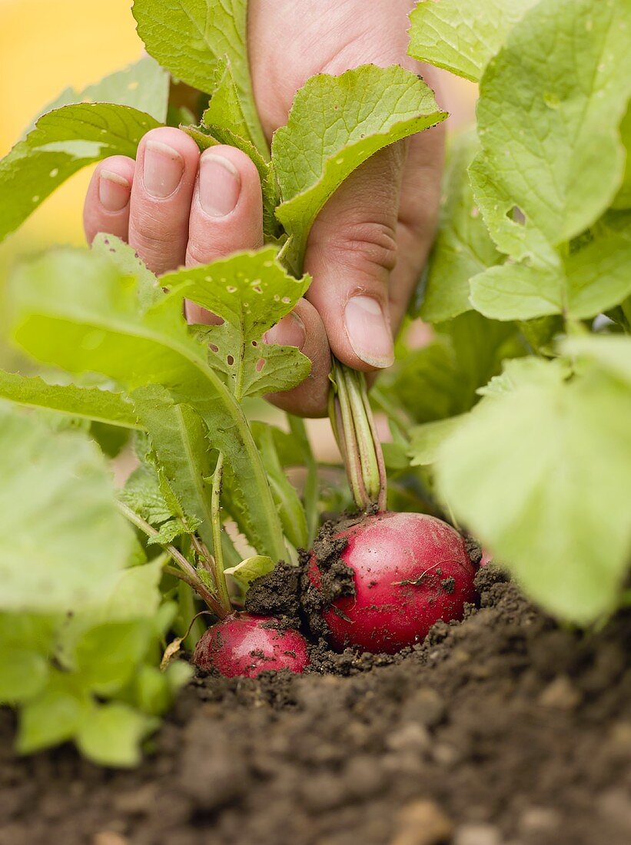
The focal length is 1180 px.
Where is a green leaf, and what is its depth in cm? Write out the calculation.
Position in the image: (136, 356)
Edge pixels: (27, 262), (283, 543)
Size in the image = √((283 − 27)² + (543 − 262)²) = 380 px
Real size ≈ 6.9 cm
Distance from the camera = focal length × real size ÷ size in the image = 1180 × 6.9 ÷ 380 = 21.4 cm
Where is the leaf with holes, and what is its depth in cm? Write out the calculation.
Position in the image: (247, 318)
Edge pixels: (224, 260), (276, 390)
Size in the image = √((276 − 224)² + (390 − 260)²) = 140 px
Real size ≈ 3.0 cm
Distance from the camera = focal length × real size ÷ size in the image = 1180 × 3.0 ÷ 140 = 25.3 cm
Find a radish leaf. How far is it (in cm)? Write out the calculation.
Position in the image: (341, 138)
Edge pixels: (277, 214), (403, 69)
Size in the image = √((403 − 277)² + (214 − 69)²) = 192 px
Real size ≈ 4.3 cm
Distance from the camera = focal length × real size ÷ size in the image = 1180 × 4.3 ÷ 192 = 26.4 cm
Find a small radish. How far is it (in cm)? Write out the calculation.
Position in the image: (393, 581)
Edge pixels: (320, 611), (466, 549)
Size in the image = √((466 − 320)² + (611 − 549)²) = 159 px
Real size ≈ 3.5 cm
Distance from the camera = focal length × real size ÷ size in the image = 1180 × 3.5 ÷ 159 = 26.0 cm
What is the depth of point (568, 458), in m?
0.179
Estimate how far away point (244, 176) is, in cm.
26.9
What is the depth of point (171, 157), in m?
0.277
